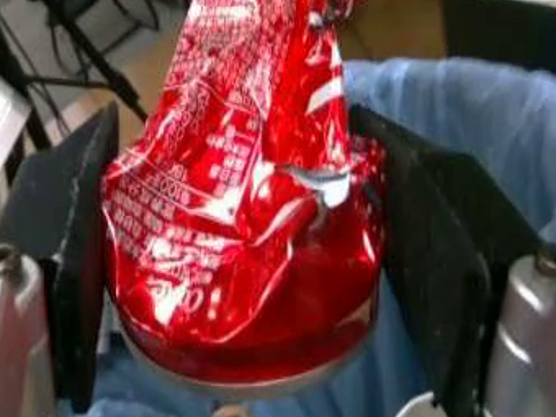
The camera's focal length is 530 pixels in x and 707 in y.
Q1. Could you check which is nearer to the camera, the point at (239, 62) or the point at (375, 38)?
A1. point at (239, 62)

Q2. Camera-to-red crumpled wrapper at pixel (257, 72) range in mm? Digits only.
A2. 115

Q3. Measure the straight-line distance from the red crumpled wrapper at pixel (257, 72) to the point at (246, 295). In mm, please. Digits only.
A3. 36

Q4. Judging from the image, how far is the point at (247, 26) from the point at (234, 298) in mm? Digits only.
A4. 46

Q5. Estimate how far from the lens the point at (311, 4) is. In mm, please. Digits only.
A5. 120

